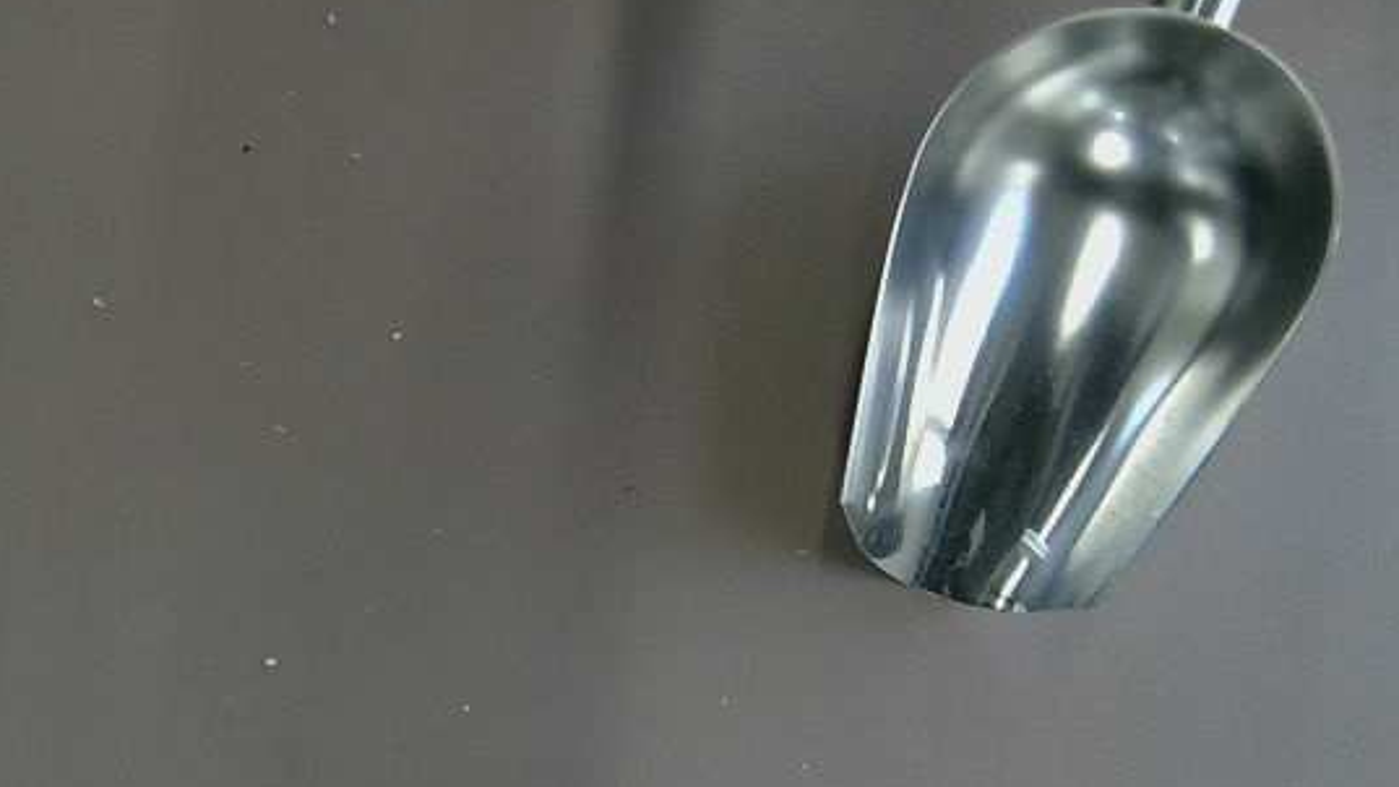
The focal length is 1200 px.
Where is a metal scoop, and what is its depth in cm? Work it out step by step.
Location: (1082, 311)
Endpoints: (943, 106), (1287, 335)
Size in the image = √((1287 - 943)² + (335 - 106)²) = 413 px
True size ≈ 9.7 cm
Distance from the camera = focal length · true size / size in the image = 1200 · 9.7 / 413 = 28.2 cm
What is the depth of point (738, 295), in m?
0.33
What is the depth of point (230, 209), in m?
0.34
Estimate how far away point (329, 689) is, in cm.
32.8
